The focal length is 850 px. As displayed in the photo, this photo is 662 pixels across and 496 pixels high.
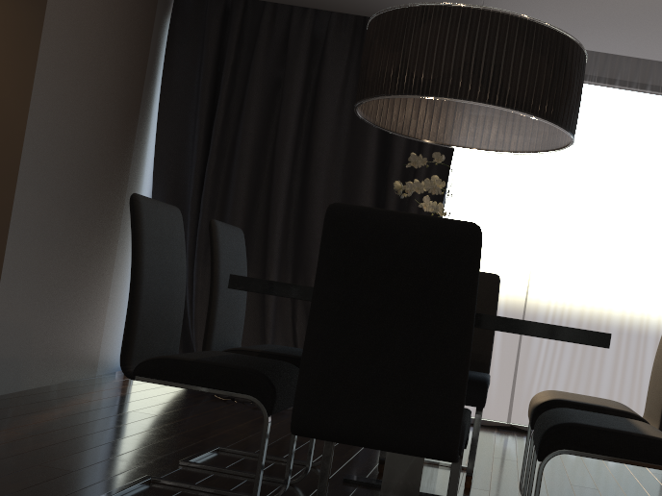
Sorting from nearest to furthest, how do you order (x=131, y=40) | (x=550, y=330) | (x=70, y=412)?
(x=550, y=330), (x=70, y=412), (x=131, y=40)

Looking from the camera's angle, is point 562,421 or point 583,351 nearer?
point 562,421

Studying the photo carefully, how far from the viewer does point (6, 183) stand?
421 centimetres

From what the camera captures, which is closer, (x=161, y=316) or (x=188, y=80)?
(x=161, y=316)

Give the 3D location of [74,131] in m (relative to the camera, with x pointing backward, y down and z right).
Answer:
(-4.71, -0.61, -1.34)

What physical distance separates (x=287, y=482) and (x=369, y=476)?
75 centimetres

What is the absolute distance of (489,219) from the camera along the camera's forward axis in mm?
5689

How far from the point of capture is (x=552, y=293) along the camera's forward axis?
5554mm

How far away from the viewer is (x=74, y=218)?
486cm

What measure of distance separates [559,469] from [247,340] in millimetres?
2178

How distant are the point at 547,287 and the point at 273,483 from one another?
297cm

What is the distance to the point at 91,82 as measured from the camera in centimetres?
483

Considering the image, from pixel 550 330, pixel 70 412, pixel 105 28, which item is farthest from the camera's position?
pixel 105 28

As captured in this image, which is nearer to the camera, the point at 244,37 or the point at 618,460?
the point at 618,460

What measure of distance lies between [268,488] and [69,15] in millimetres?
2673

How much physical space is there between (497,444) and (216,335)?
2.26 meters

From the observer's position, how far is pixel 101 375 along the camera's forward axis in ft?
18.2

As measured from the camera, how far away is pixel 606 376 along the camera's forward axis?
5.53 meters

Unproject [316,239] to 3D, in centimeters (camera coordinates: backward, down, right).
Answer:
(-559, -5, -9)

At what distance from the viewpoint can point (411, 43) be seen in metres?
2.76

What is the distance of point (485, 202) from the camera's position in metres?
5.73

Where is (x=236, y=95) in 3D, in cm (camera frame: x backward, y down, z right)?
(-579, -101, -62)

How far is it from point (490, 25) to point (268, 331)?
3176mm
